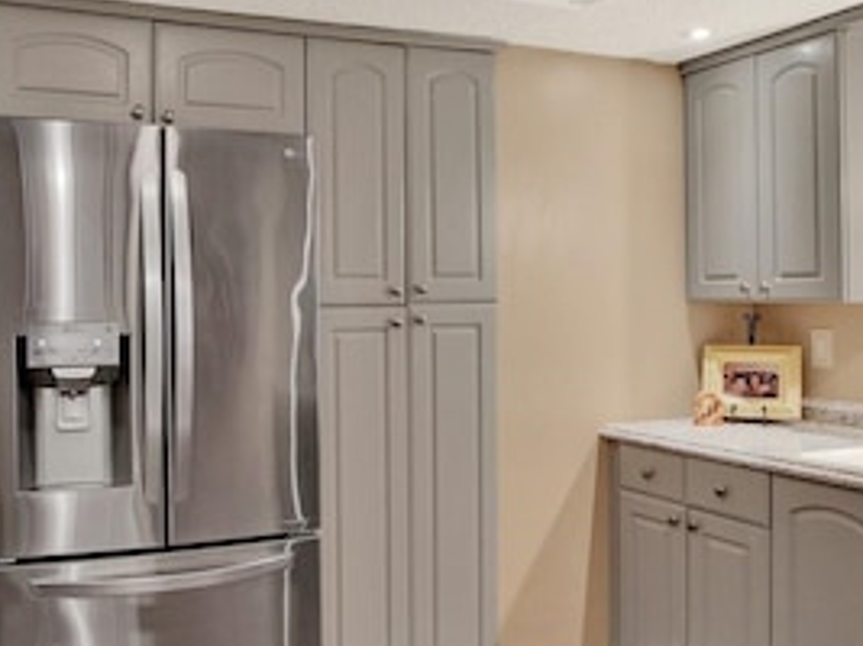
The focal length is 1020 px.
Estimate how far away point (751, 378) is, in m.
3.484
